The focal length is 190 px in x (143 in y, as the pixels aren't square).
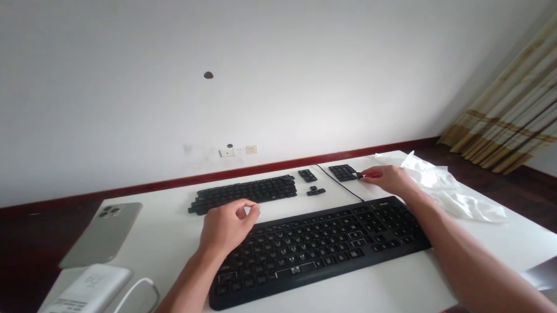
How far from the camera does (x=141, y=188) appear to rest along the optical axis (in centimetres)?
146.8

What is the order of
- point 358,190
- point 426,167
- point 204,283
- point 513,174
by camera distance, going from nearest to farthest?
1. point 204,283
2. point 358,190
3. point 426,167
4. point 513,174

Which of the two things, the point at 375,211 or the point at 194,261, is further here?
the point at 375,211

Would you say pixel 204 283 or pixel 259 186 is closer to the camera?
pixel 204 283

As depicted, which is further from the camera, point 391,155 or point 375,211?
point 391,155

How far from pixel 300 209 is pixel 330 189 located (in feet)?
0.400

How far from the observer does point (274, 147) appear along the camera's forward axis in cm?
143.6

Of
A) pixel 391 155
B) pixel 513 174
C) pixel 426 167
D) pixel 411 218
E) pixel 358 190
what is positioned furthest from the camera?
pixel 513 174

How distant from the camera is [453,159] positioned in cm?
181.3

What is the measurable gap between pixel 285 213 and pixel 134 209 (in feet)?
1.114

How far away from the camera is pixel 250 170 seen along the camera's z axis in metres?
1.524

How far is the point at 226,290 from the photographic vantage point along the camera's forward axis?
26.4cm

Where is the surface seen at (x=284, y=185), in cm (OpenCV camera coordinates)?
(1.7, 10.4, 48.5)

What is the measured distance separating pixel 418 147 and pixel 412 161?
1883 mm

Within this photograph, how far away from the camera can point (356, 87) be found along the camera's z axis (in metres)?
1.382

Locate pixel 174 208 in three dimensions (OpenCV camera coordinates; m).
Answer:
(-0.236, 0.159, 0.425)

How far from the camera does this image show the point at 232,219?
30.9cm

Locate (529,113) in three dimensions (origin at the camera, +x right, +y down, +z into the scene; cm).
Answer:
(185.4, -41.4, 132.5)

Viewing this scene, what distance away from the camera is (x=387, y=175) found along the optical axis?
0.424 m

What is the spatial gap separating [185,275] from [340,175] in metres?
0.440

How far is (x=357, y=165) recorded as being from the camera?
564 mm

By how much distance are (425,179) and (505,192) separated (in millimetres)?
1649

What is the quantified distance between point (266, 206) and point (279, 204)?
1.26 inches
